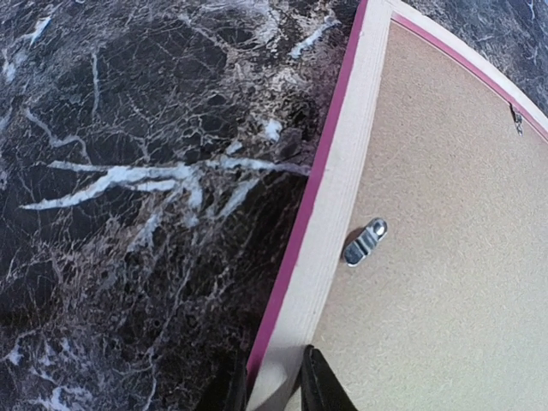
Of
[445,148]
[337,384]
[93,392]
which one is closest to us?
[337,384]

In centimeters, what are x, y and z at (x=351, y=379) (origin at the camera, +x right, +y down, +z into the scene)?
(3.6, 7.3, 10.6)

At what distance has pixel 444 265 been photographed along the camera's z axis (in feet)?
0.40

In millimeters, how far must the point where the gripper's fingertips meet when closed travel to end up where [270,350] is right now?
5

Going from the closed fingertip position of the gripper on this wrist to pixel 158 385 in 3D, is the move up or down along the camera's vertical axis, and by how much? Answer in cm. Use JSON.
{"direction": "down", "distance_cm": 1.8}

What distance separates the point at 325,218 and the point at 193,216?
5.0 cm

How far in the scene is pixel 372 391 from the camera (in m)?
0.11

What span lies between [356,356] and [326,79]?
4.90 inches

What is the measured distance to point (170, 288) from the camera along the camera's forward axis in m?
0.10

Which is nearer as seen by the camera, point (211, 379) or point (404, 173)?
point (211, 379)

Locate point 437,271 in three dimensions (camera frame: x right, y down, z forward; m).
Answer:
(0.080, 0.030, 0.120)

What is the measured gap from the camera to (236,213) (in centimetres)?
11.2

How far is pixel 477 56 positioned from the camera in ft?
0.46

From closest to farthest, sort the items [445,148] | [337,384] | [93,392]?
[337,384]
[93,392]
[445,148]

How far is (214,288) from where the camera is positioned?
0.11 meters

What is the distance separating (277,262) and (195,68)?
9.0cm

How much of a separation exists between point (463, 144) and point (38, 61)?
22.8cm

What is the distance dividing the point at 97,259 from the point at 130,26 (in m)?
0.11

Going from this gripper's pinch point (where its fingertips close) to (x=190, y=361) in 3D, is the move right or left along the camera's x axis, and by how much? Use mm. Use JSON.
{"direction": "left", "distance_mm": 32}

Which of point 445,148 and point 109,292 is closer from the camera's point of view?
point 109,292

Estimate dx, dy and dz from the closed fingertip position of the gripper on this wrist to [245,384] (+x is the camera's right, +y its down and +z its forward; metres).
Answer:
(-0.009, 0.005, -0.008)

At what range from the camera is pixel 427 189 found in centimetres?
12.4

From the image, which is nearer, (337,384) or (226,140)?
(337,384)

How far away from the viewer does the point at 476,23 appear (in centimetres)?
16.5

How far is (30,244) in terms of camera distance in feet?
0.31

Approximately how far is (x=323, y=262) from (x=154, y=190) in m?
0.07

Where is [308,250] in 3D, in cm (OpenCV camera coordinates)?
(1.5, 1.6, 10.3)
